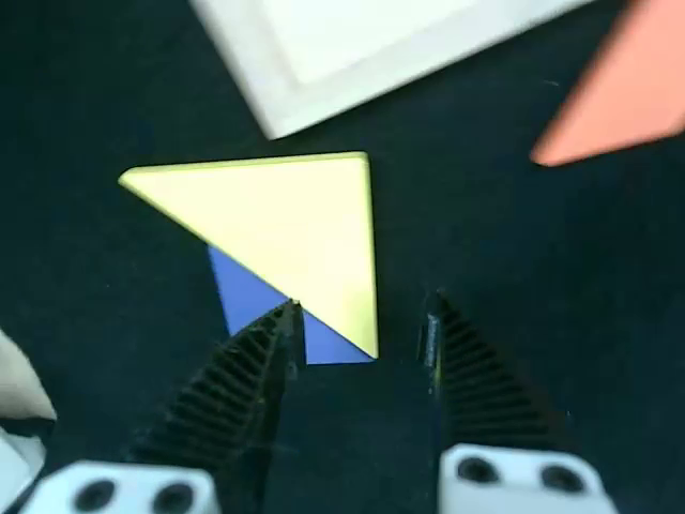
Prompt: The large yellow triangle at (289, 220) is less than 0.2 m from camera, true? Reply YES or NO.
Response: YES

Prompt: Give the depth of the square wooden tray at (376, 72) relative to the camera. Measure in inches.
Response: 5.1 in

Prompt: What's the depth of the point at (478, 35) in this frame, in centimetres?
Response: 12.8 cm

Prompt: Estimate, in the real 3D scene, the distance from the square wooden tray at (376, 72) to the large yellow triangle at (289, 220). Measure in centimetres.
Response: 4.8 cm

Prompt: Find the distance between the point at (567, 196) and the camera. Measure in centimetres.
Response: 15.0 cm

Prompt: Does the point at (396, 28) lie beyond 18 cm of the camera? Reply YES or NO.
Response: NO

